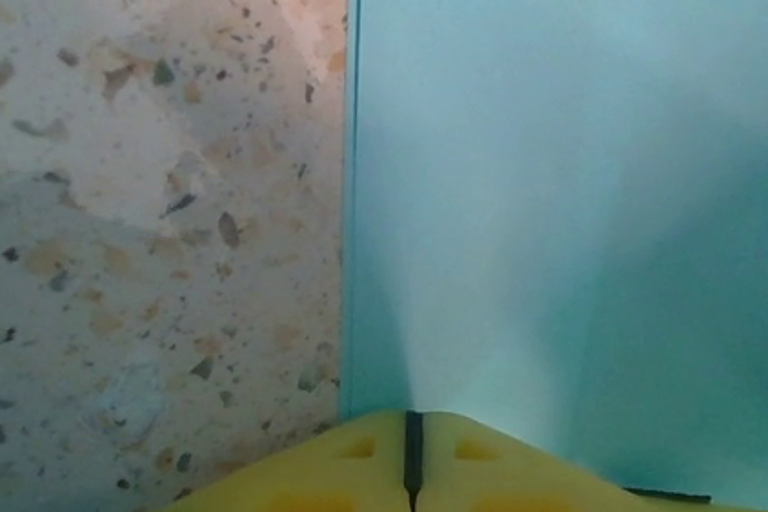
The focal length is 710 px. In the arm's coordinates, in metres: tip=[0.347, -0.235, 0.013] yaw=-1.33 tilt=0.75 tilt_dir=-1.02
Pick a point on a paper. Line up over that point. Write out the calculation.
Paper: at (606, 190)
Spot straight below the gripper: (399, 437)
Error right in the image ~ 0.034 m
Error up in the image ~ 0.030 m
Image right, in the arm's axes = (cos(yaw), sin(yaw)) = (cos(-1.33), sin(-1.33)) = (0.238, -0.971)
Image up, in the arm's axes = (-sin(yaw), cos(yaw)) = (0.971, 0.238)
Move = error right * image right + error up * image up = 0.034 * (0.238, -0.971) + 0.030 * (0.971, 0.238) = (0.037, -0.026) m
New position = tip + move = (0.347, -0.235) + (0.037, -0.026) = (0.384, -0.261) m
Length of the move = sqrt(0.037**2 + (-0.026)**2) = 0.045 m
Lined up to begin with (within 0.02 m)? 0.045 >= 0.02, so no
